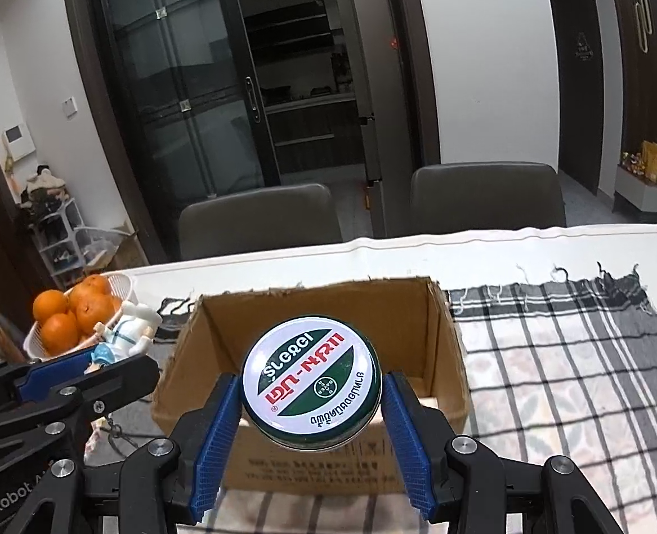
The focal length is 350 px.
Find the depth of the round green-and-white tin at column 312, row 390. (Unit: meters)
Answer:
About 0.10 m from the camera.
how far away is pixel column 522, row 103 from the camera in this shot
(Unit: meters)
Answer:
Depth: 1.19 m.
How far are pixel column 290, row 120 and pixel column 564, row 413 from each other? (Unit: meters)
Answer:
They're about 3.35 m apart.
